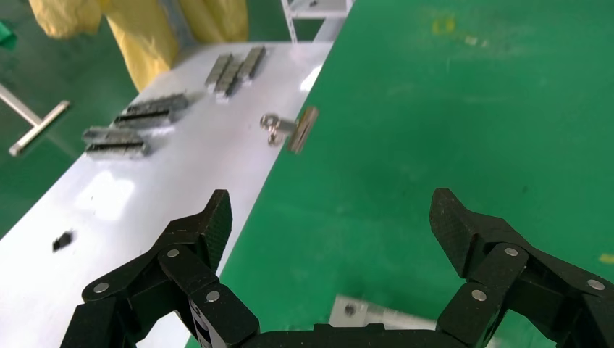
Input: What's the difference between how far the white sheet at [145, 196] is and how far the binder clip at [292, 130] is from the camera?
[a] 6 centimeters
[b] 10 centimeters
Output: [b] 10 centimeters
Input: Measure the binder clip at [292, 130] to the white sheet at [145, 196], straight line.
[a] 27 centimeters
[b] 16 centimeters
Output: [a] 27 centimeters
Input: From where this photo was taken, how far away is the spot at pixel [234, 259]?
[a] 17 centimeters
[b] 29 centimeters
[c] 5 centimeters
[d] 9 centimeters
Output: [b] 29 centimeters
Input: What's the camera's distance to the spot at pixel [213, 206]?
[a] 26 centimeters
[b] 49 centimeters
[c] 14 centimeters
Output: [c] 14 centimeters
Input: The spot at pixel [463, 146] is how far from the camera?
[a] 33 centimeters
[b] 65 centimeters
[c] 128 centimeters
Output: [a] 33 centimeters
